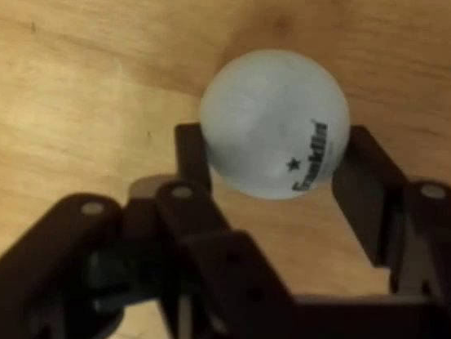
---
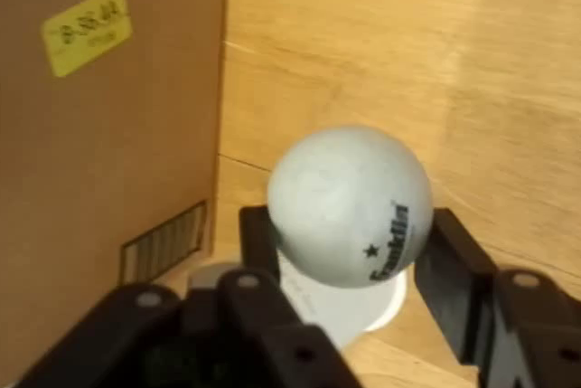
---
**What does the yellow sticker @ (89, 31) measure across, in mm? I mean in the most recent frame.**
25 millimeters

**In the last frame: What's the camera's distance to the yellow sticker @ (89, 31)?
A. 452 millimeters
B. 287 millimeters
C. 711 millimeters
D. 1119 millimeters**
B

